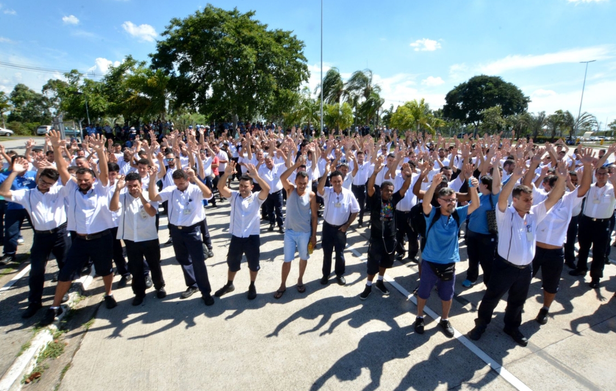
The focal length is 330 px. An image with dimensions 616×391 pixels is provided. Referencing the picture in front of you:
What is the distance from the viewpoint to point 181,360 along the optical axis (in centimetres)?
378

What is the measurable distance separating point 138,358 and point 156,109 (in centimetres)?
2669

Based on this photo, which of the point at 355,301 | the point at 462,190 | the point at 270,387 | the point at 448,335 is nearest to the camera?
the point at 270,387

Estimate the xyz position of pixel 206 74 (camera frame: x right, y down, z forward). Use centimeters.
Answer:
(-808, -966, 2658)

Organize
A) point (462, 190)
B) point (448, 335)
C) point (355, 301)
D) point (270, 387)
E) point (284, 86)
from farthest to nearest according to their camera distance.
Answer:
point (284, 86)
point (462, 190)
point (355, 301)
point (448, 335)
point (270, 387)

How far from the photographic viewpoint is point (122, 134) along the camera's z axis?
86.8 feet

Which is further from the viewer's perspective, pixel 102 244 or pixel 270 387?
pixel 102 244

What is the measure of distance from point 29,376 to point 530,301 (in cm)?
648

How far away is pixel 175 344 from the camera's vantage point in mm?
4057

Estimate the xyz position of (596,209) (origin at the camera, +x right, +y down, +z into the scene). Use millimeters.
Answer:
(4730, 236, 5369)

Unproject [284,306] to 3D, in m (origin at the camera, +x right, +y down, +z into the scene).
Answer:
(-0.34, 1.62, 4.84)

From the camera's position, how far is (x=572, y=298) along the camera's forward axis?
503cm

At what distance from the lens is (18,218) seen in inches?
246

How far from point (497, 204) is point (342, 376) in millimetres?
2653

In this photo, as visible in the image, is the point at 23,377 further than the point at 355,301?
No

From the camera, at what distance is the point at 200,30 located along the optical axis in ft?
81.5

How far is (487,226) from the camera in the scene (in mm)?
4930

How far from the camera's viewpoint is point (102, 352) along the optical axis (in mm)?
3946

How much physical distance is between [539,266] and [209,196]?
15.2 ft

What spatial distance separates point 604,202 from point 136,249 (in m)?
7.31

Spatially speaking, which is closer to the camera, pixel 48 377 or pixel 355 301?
pixel 48 377

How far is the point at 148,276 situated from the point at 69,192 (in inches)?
68.7

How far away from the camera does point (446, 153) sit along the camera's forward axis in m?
10.4
